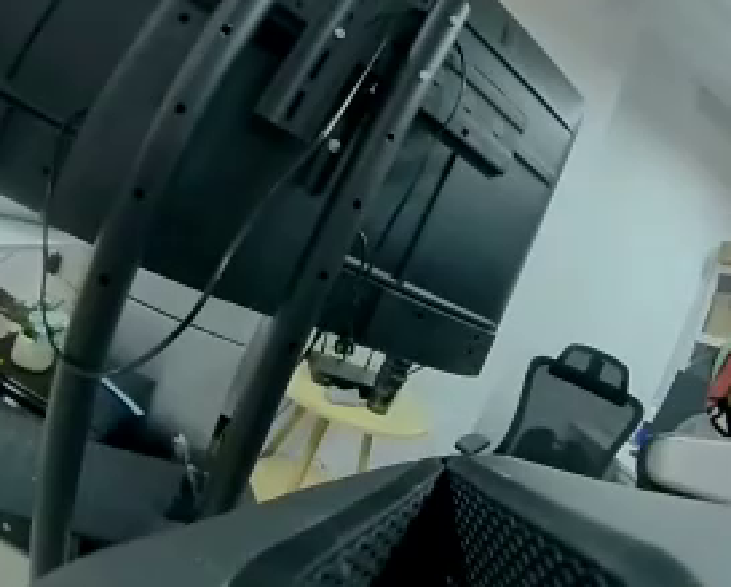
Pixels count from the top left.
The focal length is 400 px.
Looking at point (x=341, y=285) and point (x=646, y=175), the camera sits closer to point (x=341, y=285).
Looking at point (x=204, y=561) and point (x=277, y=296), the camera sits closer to point (x=204, y=561).
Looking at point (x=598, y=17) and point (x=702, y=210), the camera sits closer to point (x=598, y=17).
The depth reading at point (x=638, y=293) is 189 centimeters.
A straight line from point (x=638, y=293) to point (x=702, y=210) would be 77 centimeters long.
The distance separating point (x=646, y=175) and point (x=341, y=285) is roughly 202 centimeters.
